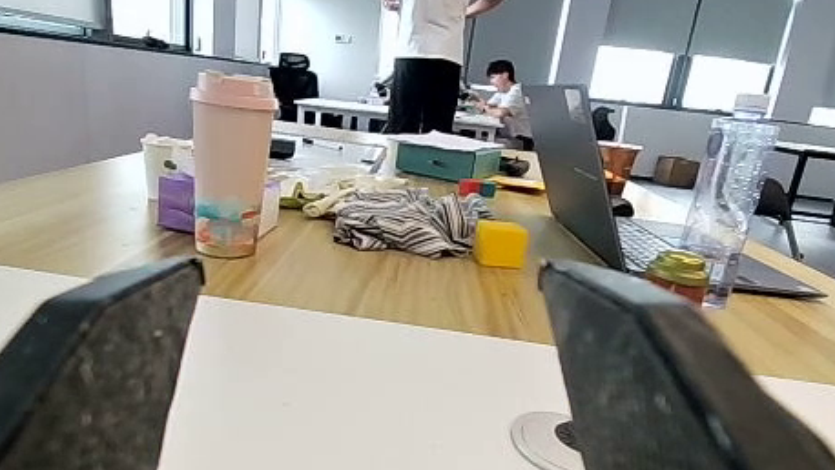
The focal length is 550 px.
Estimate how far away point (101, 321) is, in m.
0.065
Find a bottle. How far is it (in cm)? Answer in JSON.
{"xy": [739, 143], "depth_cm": 54.9}
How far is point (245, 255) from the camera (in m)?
0.533
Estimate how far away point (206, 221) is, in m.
0.521
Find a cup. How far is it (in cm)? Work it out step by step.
Position in the image: (234, 106)
Edges: (234, 75), (234, 255)
Apparent span = 255 - 75 = 180 px
True span ≈ 16.7 cm
Depth = focal length * true span / apparent span = 550 * 16.7 / 180 = 51.0 cm
